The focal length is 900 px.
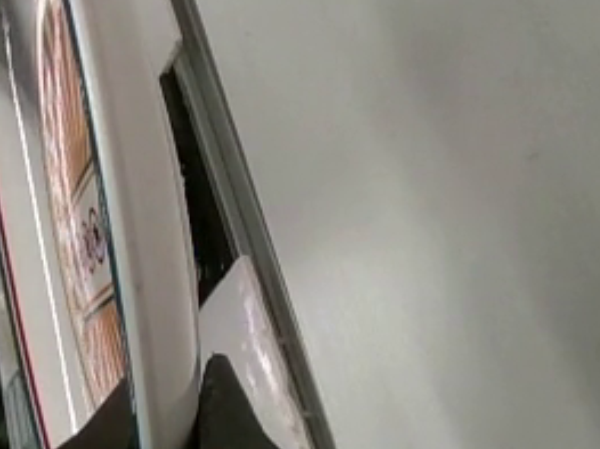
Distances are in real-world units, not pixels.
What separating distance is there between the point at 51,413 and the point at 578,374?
240 mm

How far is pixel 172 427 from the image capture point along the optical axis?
105 millimetres

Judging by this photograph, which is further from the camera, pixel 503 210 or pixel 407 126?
pixel 407 126

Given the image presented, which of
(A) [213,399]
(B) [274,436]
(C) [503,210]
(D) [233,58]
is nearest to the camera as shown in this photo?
(A) [213,399]

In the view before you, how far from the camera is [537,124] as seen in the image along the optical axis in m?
0.409

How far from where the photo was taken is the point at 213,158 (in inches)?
26.03

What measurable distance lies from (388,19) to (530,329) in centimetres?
19.5

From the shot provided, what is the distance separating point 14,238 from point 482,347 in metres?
0.259

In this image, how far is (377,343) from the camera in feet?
1.615

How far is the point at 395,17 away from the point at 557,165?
144mm

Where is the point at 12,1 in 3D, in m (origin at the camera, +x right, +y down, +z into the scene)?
(-0.066, -0.051, 0.202)

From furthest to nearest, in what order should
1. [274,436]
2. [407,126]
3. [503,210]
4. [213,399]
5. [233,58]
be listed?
[233,58] > [274,436] > [407,126] > [503,210] > [213,399]

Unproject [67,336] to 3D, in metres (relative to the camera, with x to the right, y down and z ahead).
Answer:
(-0.056, 0.027, 0.211)

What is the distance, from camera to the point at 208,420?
0.354 feet

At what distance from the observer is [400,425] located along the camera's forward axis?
47.3cm

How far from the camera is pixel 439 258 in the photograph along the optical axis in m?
0.457

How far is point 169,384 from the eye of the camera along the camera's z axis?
0.344 feet

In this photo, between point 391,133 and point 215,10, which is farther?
point 215,10

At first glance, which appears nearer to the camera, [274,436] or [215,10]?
[274,436]

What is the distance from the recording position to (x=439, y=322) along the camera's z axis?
45.3 centimetres

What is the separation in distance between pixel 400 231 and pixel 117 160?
390 mm

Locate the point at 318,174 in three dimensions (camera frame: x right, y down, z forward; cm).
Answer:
(1.0, -3.0, 55.2)

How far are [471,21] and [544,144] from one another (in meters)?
0.081
